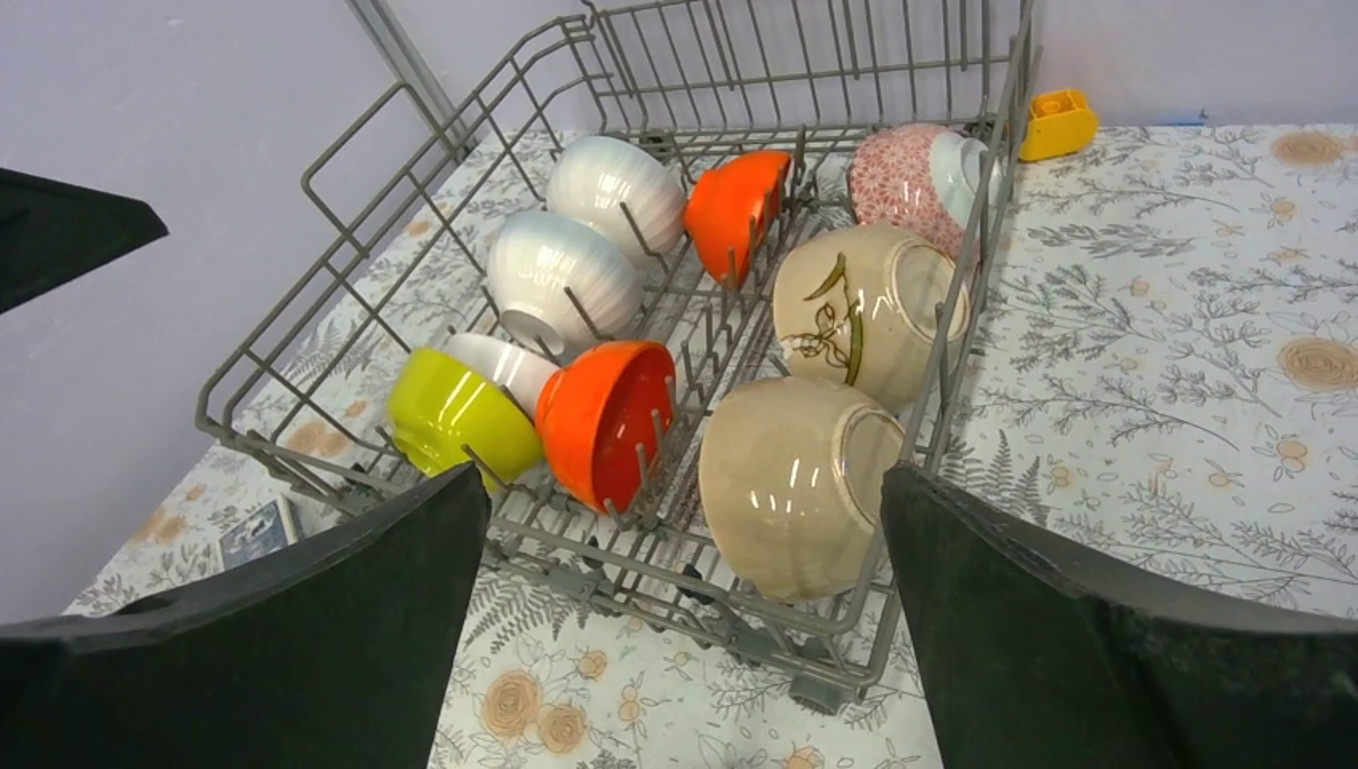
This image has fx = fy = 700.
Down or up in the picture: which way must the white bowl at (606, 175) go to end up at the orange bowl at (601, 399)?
down
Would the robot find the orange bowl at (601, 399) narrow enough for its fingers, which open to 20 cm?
yes
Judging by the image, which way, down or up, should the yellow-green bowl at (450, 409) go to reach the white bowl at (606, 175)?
up
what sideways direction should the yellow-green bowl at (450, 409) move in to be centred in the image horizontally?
right
